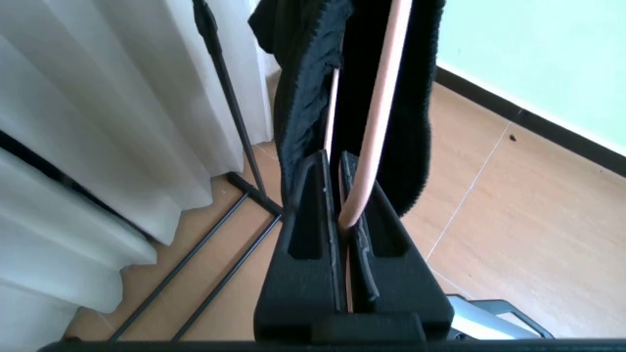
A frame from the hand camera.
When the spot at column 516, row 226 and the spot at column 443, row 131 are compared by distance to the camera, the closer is the spot at column 516, row 226.
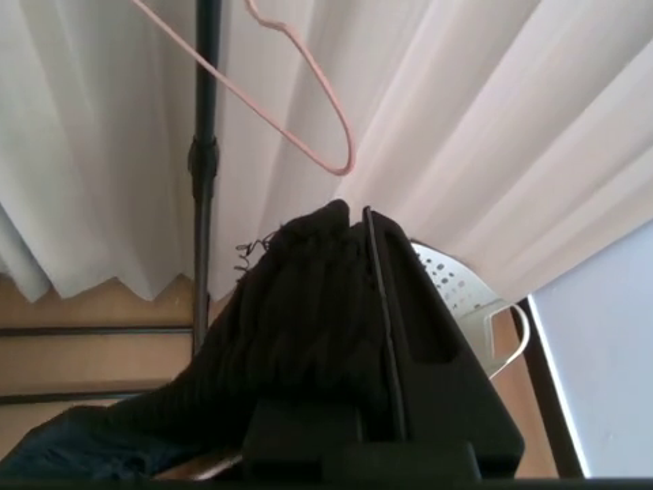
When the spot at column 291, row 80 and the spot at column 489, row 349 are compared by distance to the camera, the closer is the spot at column 291, row 80.
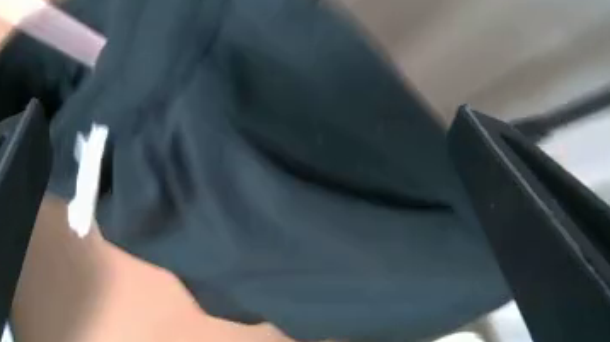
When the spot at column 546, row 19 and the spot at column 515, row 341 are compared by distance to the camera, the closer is the spot at column 546, row 19.
